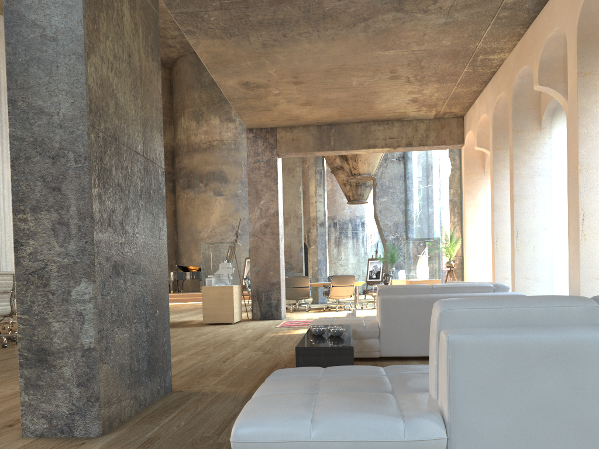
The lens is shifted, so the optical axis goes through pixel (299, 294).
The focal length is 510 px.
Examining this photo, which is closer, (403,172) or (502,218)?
(502,218)

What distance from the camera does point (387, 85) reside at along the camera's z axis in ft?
26.9

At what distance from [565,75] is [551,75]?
15cm

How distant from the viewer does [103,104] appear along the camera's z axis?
2825 mm

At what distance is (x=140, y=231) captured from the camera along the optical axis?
10.8 ft

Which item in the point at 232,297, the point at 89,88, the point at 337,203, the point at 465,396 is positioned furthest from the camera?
the point at 337,203

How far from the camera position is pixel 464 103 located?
30.0ft

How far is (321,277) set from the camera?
53.8ft

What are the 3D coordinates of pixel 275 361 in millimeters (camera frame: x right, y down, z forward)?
(-239, 665, 5056)

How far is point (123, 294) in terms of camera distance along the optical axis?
119 inches

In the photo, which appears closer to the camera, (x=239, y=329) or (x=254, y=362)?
(x=254, y=362)

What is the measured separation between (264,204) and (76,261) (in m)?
7.83

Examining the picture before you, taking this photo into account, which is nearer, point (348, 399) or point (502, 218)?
point (348, 399)

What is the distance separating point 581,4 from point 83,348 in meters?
5.46

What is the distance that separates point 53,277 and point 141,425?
943mm

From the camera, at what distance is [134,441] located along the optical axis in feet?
8.59

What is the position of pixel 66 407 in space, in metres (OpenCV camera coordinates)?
(-1.23, 0.60, 2.72)

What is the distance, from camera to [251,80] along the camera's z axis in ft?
25.7

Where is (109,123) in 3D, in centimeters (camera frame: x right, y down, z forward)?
(-107, -96, 290)

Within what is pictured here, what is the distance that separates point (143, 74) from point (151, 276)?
4.38 ft

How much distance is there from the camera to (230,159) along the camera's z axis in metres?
24.0

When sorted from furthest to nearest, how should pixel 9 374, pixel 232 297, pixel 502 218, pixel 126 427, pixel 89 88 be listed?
pixel 232 297, pixel 502 218, pixel 9 374, pixel 126 427, pixel 89 88

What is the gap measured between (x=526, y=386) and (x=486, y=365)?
0.44ft
